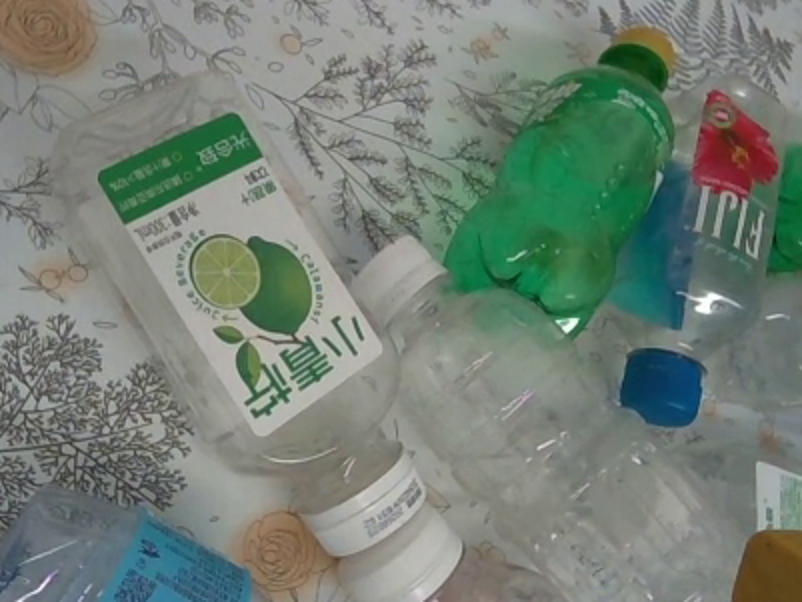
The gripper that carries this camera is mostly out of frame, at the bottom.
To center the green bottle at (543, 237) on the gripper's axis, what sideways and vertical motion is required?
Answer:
The alignment correction needed for the green bottle at (543, 237) in the tool frame is 7.0 centimetres right and 3.5 centimetres down.
